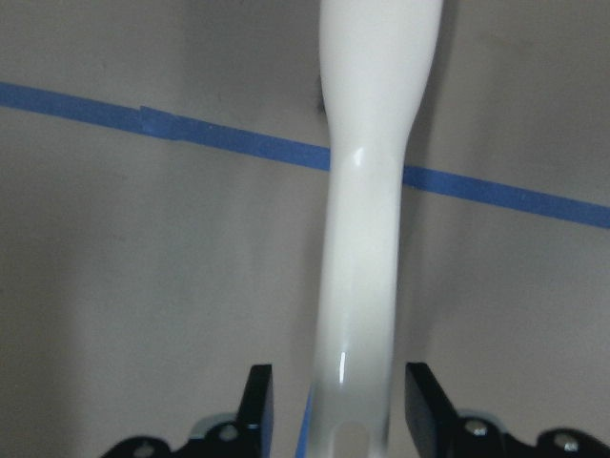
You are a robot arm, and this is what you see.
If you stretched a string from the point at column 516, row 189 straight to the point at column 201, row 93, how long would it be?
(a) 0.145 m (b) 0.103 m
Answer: a
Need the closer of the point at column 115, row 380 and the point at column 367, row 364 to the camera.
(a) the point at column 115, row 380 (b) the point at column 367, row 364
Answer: b
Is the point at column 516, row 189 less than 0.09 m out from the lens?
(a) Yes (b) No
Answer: b
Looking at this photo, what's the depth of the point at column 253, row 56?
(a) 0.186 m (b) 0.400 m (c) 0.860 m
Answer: a
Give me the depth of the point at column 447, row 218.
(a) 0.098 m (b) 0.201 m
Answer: b
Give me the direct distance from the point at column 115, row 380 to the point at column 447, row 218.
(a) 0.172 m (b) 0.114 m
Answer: a
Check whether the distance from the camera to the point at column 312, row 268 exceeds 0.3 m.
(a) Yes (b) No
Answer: b
